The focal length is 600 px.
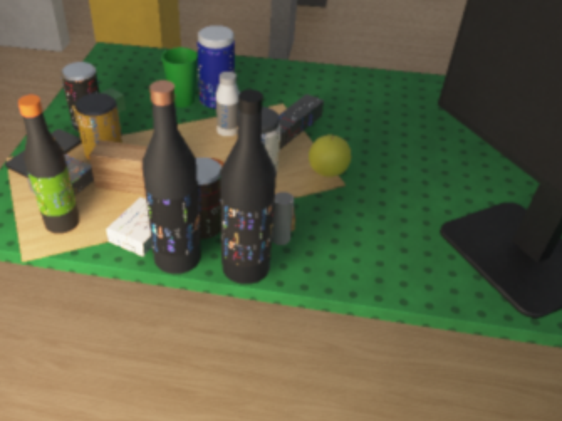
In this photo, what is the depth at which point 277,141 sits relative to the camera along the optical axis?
1053 mm

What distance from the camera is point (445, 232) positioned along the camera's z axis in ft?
3.321

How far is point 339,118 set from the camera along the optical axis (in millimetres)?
1276

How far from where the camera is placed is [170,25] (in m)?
2.437

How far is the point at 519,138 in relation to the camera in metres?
0.929

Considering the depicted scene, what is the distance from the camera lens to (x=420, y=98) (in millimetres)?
1350

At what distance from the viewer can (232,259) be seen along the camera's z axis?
0.881 m

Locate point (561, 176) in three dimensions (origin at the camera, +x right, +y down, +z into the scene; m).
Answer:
(0.386, -0.044, 0.880)

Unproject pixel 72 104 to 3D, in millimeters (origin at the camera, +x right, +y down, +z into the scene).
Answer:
(-404, -204, 1148)

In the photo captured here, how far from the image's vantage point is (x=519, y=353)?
5.246 ft

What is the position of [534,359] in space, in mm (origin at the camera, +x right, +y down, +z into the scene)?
(652, 390, 1586)

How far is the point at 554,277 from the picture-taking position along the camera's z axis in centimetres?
94.8

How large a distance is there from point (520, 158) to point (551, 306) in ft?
0.728
